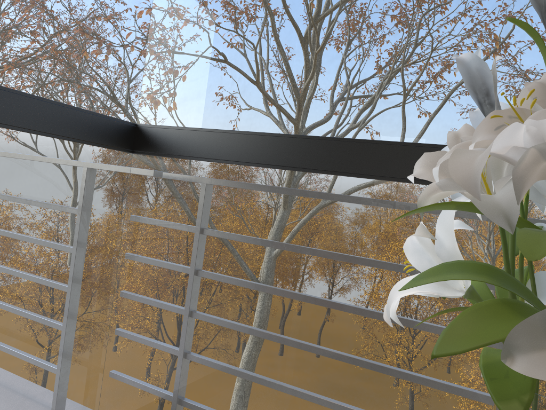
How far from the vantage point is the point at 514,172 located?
0.43m

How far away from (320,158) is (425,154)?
583mm

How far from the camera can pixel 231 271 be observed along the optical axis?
37801mm

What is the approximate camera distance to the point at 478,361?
47.8 meters

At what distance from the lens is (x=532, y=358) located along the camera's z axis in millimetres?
400

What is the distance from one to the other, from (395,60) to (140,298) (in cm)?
1057

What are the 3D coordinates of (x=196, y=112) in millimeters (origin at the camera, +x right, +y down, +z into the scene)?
(-646, -736, 3991)

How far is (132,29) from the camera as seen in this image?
4051 millimetres

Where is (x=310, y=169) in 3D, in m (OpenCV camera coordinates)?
(0.09, -0.08, 1.21)

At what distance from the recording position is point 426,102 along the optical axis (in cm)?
324

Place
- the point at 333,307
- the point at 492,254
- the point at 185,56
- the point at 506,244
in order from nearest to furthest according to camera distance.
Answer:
the point at 506,244 → the point at 185,56 → the point at 333,307 → the point at 492,254

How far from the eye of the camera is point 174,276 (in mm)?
37169

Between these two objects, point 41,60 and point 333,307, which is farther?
point 41,60

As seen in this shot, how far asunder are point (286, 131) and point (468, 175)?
15247 mm

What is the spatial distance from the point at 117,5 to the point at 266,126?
1.59m

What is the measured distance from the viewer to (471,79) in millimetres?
632

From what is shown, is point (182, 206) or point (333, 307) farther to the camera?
point (182, 206)

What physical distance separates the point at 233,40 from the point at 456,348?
12.4ft

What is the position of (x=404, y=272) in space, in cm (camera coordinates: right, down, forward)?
(137, 75, 490)

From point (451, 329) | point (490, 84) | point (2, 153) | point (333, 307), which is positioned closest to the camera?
point (451, 329)

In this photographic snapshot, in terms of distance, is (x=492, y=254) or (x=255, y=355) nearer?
(x=255, y=355)

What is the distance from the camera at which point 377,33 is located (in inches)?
664

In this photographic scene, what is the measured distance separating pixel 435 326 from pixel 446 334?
4.49 m
